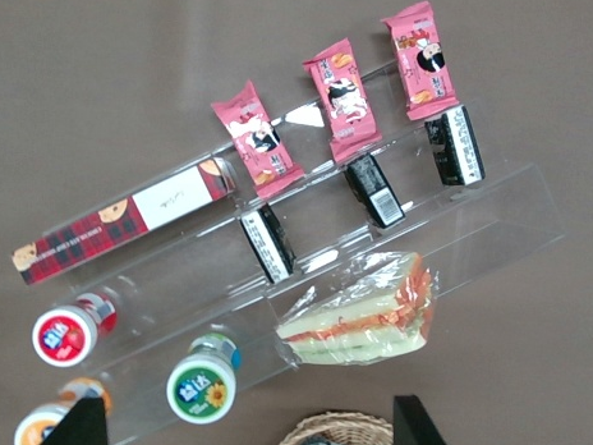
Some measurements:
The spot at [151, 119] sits 61.2 cm from the camera.
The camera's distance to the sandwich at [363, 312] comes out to 39.9 cm.
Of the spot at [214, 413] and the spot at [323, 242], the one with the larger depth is the spot at [323, 242].
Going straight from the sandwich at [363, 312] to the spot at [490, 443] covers 38.6 cm.
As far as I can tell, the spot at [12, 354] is 62.5 cm from the camera.
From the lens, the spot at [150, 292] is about 61.9 cm away.
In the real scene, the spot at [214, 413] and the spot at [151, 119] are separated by 37.3 cm, point to point.
